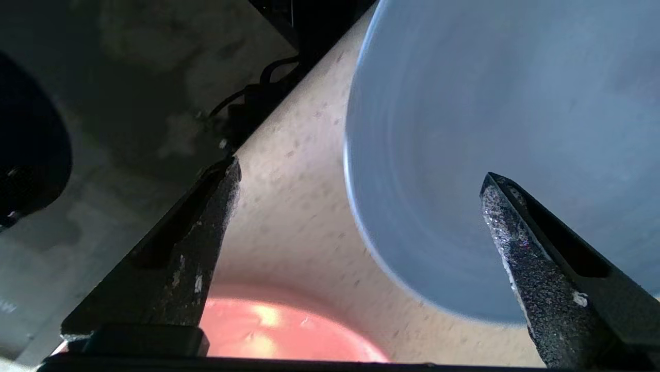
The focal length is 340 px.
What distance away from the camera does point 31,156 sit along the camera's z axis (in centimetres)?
14.5

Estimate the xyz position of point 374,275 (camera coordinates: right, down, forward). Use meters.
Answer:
(0.024, 0.047, 0.187)

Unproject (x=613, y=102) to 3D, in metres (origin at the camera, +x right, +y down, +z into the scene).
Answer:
(0.127, -0.039, 0.149)

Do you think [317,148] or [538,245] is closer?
[538,245]

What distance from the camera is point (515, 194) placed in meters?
0.101

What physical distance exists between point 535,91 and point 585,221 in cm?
8.0

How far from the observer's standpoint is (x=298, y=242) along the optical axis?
17.1 centimetres

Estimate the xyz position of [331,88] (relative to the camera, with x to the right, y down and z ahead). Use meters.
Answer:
(0.001, -0.042, 0.141)

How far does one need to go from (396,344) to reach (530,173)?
5.24 inches

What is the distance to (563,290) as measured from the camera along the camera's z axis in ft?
0.245

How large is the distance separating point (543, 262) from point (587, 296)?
0.045 feet

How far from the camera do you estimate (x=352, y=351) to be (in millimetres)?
212

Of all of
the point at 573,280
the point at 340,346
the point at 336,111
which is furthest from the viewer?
the point at 340,346

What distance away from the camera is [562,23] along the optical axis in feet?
0.439

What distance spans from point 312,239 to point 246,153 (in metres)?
0.055

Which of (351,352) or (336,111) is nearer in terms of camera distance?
(336,111)

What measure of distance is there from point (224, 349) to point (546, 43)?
231 mm

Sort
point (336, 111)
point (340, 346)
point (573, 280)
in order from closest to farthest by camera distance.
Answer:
1. point (573, 280)
2. point (336, 111)
3. point (340, 346)

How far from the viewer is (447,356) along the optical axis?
23.0cm

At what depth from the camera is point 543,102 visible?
0.497 ft

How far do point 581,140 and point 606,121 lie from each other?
0.012 metres

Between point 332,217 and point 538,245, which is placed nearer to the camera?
point 538,245

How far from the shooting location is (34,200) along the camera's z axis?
0.155 meters
